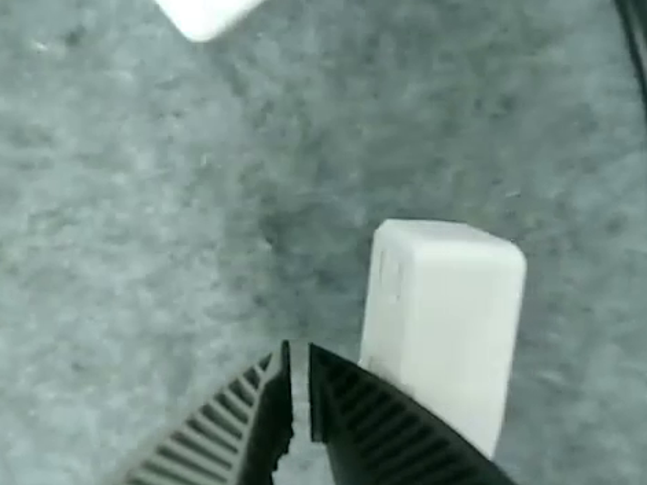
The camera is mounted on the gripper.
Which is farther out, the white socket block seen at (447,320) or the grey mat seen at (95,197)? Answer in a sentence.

Looking at the white socket block seen at (447,320) and the grey mat seen at (95,197), the one further back is the grey mat.

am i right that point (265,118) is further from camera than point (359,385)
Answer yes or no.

Yes

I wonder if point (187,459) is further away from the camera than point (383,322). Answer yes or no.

No

